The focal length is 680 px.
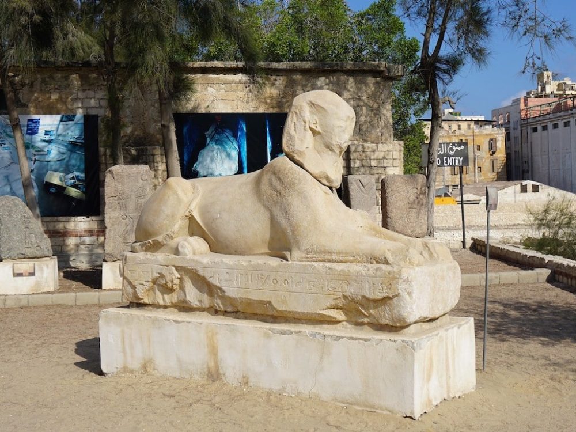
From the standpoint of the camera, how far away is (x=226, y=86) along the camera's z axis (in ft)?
43.6

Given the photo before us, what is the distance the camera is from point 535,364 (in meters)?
5.01

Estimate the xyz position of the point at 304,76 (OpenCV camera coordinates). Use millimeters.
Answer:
(329, -2788, 13648)

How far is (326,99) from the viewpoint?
444 cm

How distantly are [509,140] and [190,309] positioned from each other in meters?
41.8

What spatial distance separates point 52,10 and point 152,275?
701 centimetres

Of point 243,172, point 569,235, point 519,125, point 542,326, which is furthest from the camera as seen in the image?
point 519,125

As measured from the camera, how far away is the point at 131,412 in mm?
4074

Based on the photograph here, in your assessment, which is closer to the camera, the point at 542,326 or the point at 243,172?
the point at 542,326

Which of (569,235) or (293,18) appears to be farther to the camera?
(293,18)

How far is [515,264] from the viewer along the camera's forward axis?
11008 mm

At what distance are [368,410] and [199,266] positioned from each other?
4.74ft

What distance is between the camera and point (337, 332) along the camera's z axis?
3967 mm

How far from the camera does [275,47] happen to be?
840 inches

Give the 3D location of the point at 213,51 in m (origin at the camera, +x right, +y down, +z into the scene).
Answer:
(-2.34, -5.21, 21.56)

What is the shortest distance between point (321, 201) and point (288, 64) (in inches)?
378

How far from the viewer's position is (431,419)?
12.3 ft

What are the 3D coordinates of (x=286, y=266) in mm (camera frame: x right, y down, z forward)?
(-9, 307, 4152)

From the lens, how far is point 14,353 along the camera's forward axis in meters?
5.77

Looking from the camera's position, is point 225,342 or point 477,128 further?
point 477,128

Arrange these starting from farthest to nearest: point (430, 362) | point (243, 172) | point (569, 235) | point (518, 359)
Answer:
1. point (243, 172)
2. point (569, 235)
3. point (518, 359)
4. point (430, 362)

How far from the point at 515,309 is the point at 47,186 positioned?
9.10 meters

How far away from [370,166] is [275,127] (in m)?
2.06
